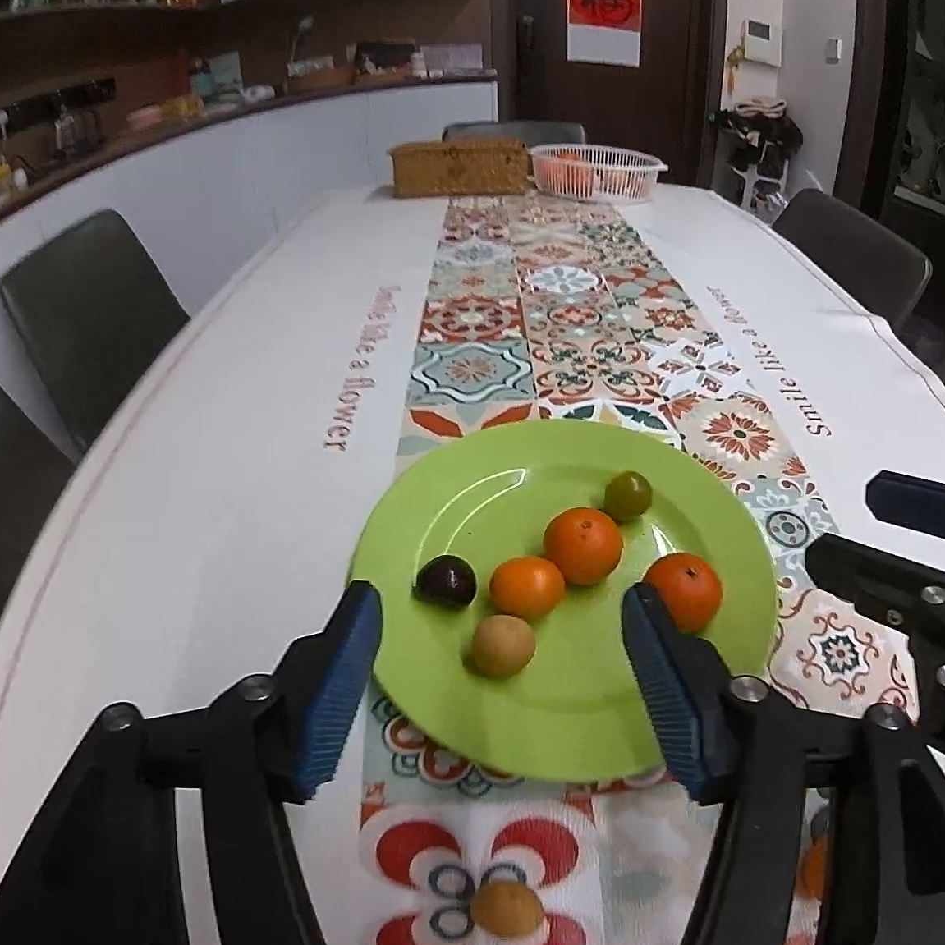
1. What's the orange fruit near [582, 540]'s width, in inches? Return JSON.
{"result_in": 1.4}
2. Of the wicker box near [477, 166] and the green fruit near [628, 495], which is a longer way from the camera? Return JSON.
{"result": "wicker box"}
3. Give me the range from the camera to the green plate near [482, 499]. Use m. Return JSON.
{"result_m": 0.292}
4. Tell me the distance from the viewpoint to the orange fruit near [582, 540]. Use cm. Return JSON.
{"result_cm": 23.7}
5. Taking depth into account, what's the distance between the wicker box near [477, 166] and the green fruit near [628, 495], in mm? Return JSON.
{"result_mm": 780}
